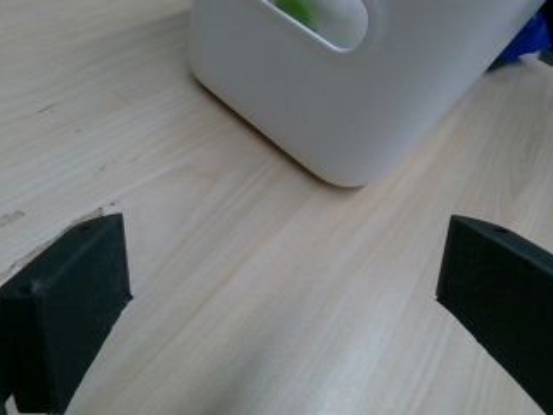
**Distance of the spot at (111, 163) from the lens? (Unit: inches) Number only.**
8.4

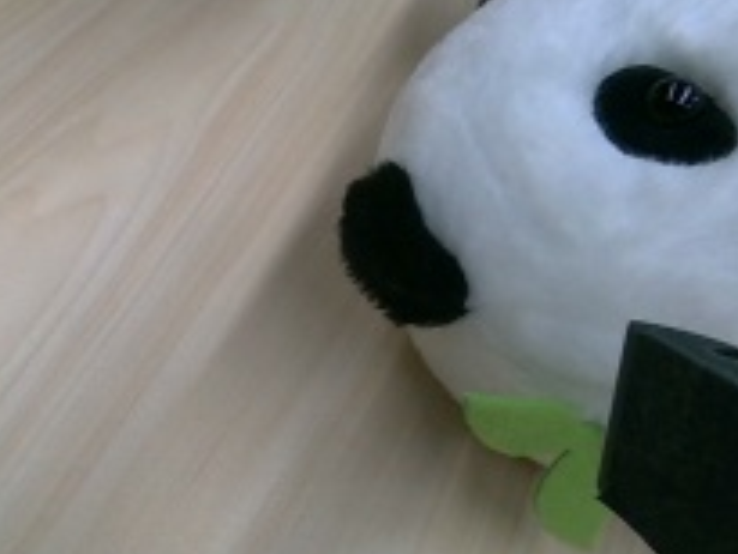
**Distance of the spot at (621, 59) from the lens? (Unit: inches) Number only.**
6.9

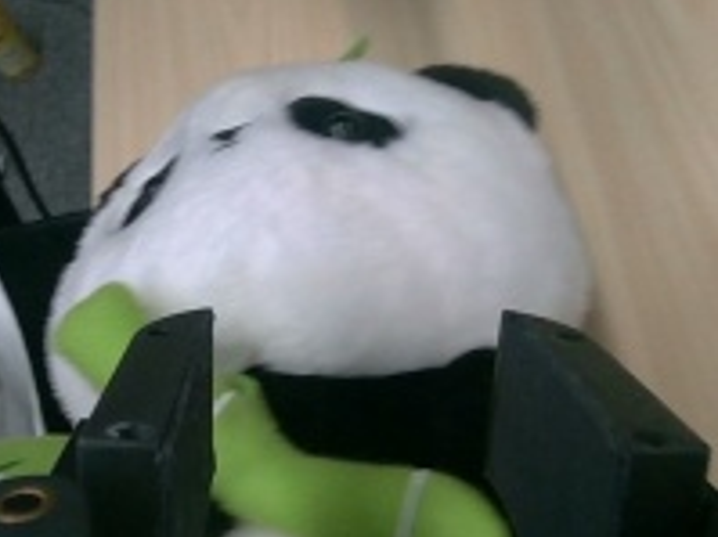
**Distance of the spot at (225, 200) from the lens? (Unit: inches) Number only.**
6.4

